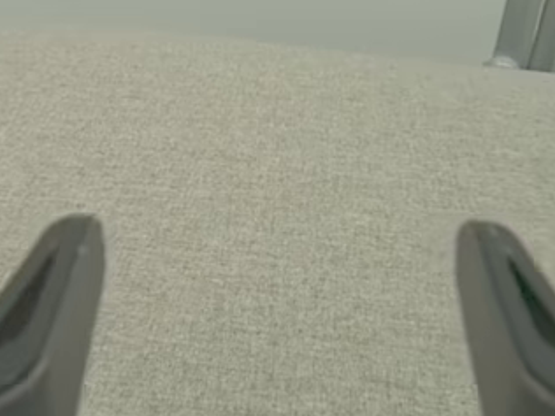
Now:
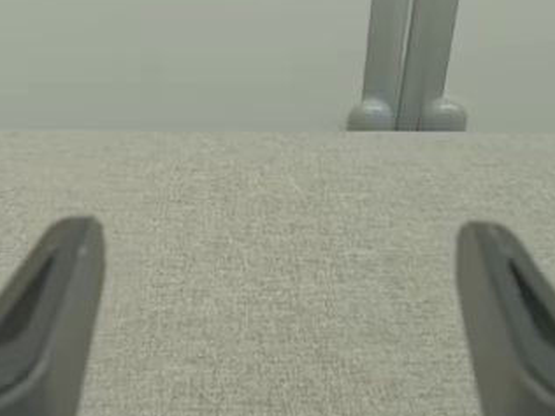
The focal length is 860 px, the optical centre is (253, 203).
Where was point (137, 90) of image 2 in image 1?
[284, 25]
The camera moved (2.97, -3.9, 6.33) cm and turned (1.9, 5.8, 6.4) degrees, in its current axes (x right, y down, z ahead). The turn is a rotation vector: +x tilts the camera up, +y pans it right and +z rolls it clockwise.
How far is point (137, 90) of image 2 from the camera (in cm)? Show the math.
In image 1: (284, 25)
Lens distortion: small
Without the rotation = (284, 25) rotated by (-1.9, -5.8, -6.4) degrees = (179, 57)
Disparity in x = 179 - 137 = 42 px
Pixels from centre = 179 - 253 = -74 px
Depth = (focal length * move right - pixels from centre * move ahead) / disparity = (860 * 2.97 - (-74) * 6.33) / 42 = (2554.2 - (-468.42)) / 42 = 3022.62 / 42 = 72.0 cm
